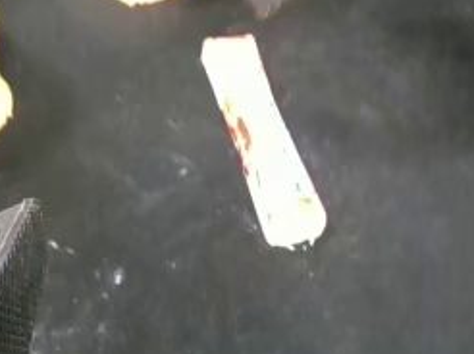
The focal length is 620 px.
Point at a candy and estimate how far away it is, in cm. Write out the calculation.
Pixel: (263, 139)
Edge pixels: (236, 149), (287, 131)
Span in the image = √((287 − 236)² + (149 − 131)²) = 54 px
Actual span ≈ 2.9 cm
Depth = focal length × actual span ÷ span in the image = 620 × 2.9 ÷ 54 = 33.3 cm
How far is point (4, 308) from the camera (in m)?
0.099
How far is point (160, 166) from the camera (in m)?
0.334
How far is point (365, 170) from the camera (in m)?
0.350
